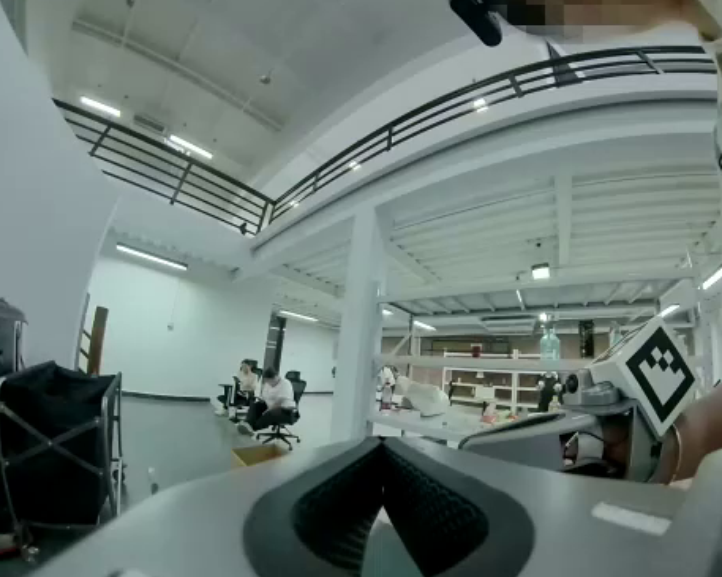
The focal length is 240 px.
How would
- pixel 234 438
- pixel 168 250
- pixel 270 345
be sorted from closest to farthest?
1. pixel 234 438
2. pixel 168 250
3. pixel 270 345

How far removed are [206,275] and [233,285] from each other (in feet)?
1.777

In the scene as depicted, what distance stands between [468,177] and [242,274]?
12.815 feet

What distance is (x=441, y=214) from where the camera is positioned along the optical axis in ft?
7.656

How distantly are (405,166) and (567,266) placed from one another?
7.797 feet

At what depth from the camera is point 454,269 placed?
3379 mm

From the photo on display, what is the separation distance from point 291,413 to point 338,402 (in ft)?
6.532

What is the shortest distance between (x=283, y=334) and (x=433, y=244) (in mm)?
3982

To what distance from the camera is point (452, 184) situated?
168.6cm

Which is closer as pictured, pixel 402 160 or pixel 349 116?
pixel 402 160

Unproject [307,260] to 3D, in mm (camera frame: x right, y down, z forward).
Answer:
(-858, -462, 3841)

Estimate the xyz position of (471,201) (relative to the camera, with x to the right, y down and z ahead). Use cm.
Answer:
(100.9, -83.5, 206.9)

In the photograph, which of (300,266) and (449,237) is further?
(300,266)

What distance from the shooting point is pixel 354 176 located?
87.04 inches

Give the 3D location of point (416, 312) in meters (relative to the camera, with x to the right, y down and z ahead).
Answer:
(0.485, 0.204, 2.054)

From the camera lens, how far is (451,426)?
3.906ft

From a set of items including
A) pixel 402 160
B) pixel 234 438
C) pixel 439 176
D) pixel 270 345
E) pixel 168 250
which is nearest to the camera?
pixel 439 176

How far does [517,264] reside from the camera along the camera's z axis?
113.84 inches

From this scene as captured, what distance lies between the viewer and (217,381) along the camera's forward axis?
3.869 m

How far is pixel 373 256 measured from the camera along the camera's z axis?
1872 mm

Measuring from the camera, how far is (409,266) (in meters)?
3.198

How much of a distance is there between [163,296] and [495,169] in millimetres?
4815
